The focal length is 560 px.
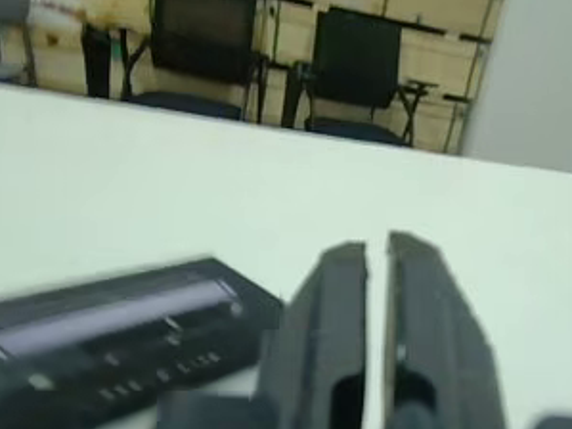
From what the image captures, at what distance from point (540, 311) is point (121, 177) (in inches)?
12.18

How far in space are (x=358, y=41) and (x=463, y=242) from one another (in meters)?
2.222

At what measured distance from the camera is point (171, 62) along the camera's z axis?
2575 millimetres

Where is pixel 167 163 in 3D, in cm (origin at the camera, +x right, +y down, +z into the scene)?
(-9.5, -3.9, 49.2)

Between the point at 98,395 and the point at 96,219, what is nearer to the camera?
the point at 98,395

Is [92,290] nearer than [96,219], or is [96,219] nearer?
[92,290]

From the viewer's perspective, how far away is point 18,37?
105.44 inches

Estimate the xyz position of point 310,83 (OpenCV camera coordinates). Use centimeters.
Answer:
(11.4, -55.1, 252.7)

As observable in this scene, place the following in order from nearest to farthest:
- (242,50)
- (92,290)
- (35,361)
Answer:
(35,361) → (92,290) → (242,50)

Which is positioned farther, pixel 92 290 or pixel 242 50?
pixel 242 50

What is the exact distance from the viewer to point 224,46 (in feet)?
8.407

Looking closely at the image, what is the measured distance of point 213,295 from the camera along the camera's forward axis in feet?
0.740

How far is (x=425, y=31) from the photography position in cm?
281.1

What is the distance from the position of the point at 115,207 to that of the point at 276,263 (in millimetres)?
117

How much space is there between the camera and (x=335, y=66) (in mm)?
2504

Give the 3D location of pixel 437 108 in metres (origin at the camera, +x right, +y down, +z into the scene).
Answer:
(0.771, -0.542, 2.908)

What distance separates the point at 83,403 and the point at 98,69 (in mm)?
2315

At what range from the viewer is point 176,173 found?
47.2cm

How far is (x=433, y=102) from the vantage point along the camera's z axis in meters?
2.902

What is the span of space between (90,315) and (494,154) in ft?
9.338

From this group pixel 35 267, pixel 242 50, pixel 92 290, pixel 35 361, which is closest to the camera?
pixel 35 361

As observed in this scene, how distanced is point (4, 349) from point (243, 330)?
3.04 inches

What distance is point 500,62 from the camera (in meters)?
2.675
